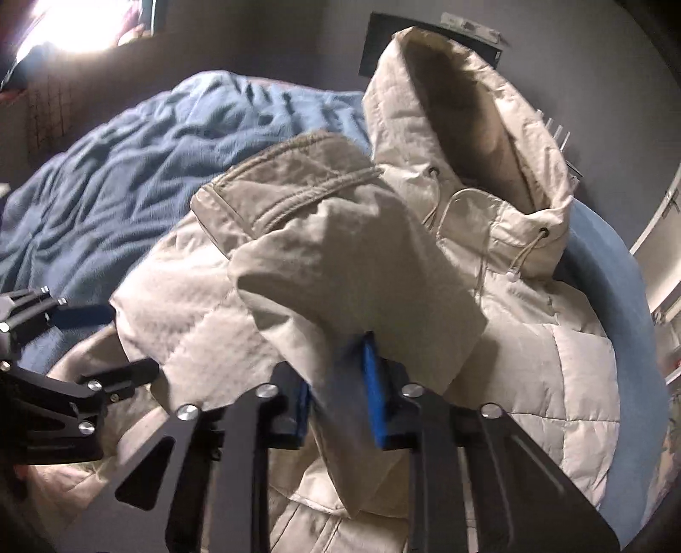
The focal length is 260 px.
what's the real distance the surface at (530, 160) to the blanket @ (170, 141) 564 millimeters.
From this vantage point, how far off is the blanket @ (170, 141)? 367 millimeters.
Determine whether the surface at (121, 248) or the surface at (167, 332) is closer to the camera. The surface at (167, 332).
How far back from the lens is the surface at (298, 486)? 123 millimeters.
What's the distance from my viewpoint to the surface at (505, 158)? 232 millimeters.
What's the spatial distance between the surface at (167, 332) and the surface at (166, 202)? 222 millimeters.
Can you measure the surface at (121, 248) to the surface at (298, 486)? 315 millimeters.
